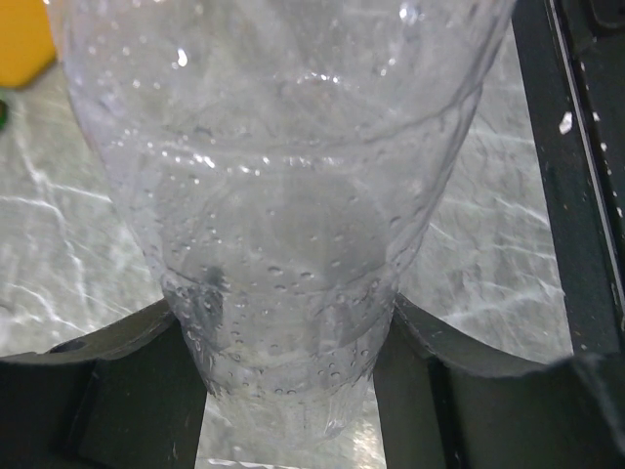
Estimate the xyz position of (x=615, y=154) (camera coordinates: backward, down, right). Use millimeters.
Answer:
(-220, -48, 177)

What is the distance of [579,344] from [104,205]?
0.361 meters

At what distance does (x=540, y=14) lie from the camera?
10.48 inches

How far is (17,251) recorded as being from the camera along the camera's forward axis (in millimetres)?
352

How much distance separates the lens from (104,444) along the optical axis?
0.213 ft

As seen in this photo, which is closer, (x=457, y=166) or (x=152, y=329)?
(x=152, y=329)

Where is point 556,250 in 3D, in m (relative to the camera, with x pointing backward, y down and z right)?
(-0.219, 0.008, 0.142)

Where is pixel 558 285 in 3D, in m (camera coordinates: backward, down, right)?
(-0.211, 0.027, 0.137)

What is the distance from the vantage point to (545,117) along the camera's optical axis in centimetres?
24.3

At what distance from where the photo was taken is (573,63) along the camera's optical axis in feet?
0.812

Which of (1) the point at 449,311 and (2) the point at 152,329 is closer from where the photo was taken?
(2) the point at 152,329

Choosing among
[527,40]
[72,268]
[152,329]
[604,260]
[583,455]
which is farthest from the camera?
[72,268]

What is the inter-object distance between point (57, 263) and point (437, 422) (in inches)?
14.17

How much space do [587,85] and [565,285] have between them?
129 millimetres

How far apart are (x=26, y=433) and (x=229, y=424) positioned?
22.0cm

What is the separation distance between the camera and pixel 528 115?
0.244 metres

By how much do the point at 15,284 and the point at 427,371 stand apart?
0.393m

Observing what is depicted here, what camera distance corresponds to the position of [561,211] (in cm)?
22.4

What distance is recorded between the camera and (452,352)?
0.247 feet

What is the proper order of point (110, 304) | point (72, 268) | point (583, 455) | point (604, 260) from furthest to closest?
point (72, 268) > point (110, 304) > point (604, 260) > point (583, 455)

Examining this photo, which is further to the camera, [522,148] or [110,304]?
[110,304]

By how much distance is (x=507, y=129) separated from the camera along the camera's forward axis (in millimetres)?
245

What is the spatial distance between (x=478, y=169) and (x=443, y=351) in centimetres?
19.7
